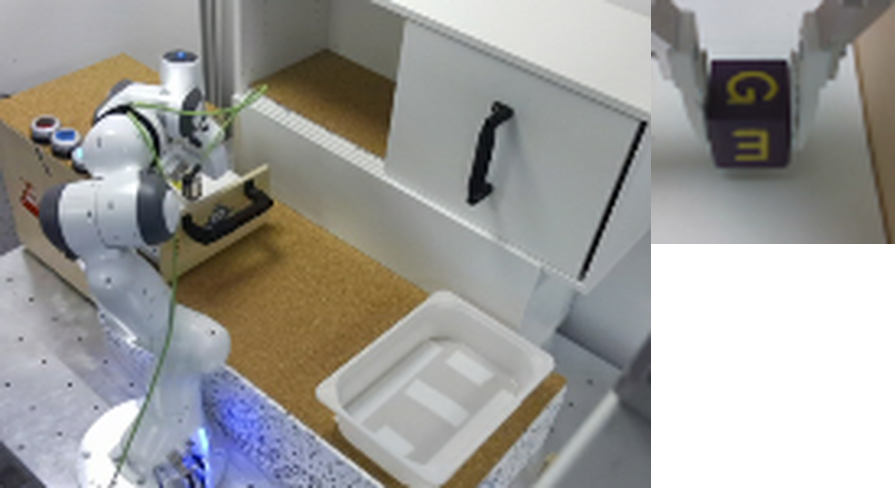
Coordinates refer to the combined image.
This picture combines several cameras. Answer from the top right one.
Prompt: Can you tell if the spot at (825, 117) is closer to the camera than the purple block at (752, 122)? Reply YES or NO.
Response: NO

Prompt: Not the pixel distance, the real one: how far is the spot at (748, 150) from the purple block at (752, 122)? A rough figure will do. Don't use digits.
Response: twenty-seven millimetres

Prompt: Estimate the distance between the camera and the spot at (652, 134). A rough figure will do. Don't use digits.
Response: two hundred twenty-five millimetres

Prompt: Which has the lower depth value, the spot at (736, 166) or the spot at (853, 49)?
Response: the spot at (736, 166)

Prompt: i need the depth for the spot at (748, 150)
A rough figure will do. Don't use digits.
Response: two hundred six millimetres

Prompt: Guess how far the spot at (732, 113) is from the lens. A rough figure will do. Don't use digits.
Response: one hundred eighty-four millimetres

Prompt: Depth to the spot at (777, 238), please. A rough figure will do. Don't use digits.
Response: one hundred ninety-three millimetres

Prompt: How far is the spot at (736, 166) from the spot at (825, 117)? A rough figure will do. Don't use digits.
Response: fifty-eight millimetres

